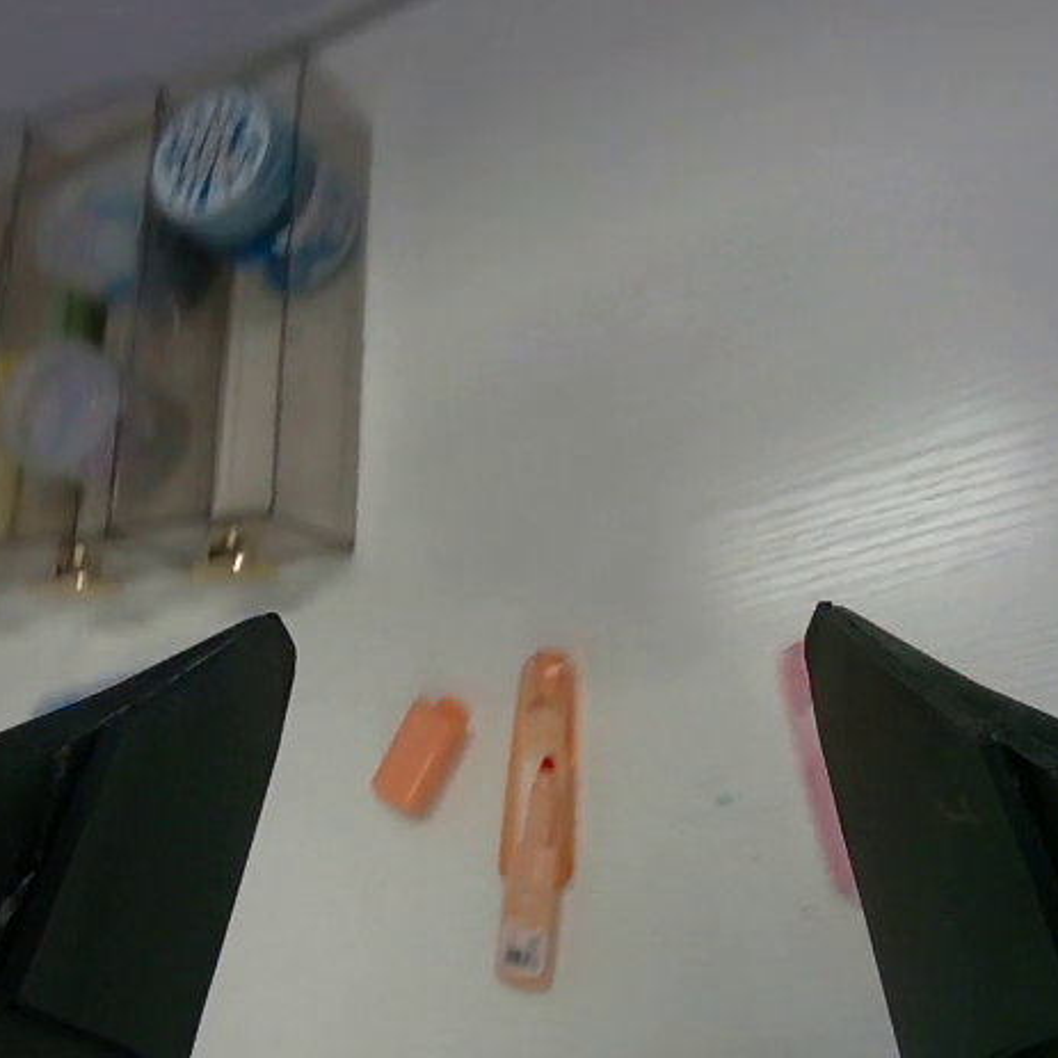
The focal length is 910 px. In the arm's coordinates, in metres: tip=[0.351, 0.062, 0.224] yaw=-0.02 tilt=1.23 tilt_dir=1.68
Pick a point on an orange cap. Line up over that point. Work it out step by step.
Orange cap: at (419, 762)
Going straight down, the gripper lands at: (749, 738)
Offset right in the picture ≈ -0.124 m
Offset up in the picture ≈ -0.005 m
Picture right, in the arm's axes = (cos(yaw), sin(yaw)) = (cos(-0.02), sin(-0.02)) = (1.000, -0.020)
Picture up, in the arm's axes = (-sin(yaw), cos(yaw)) = (0.020, 1.000)
Move = offset right × picture right + offset up × picture up = -0.124 × (1.000, -0.020) + (-0.005) × (0.020, 1.000) = (-0.124, -0.003) m
New position = tip + move = (0.351, 0.062) + (-0.124, -0.003) = (0.227, 0.059) m
Length of the move = √((-0.124)² + (-0.003)²) = 0.124 m
Lined up before the move (within 0.02 m)? 0.124 ≥ 0.02, so no
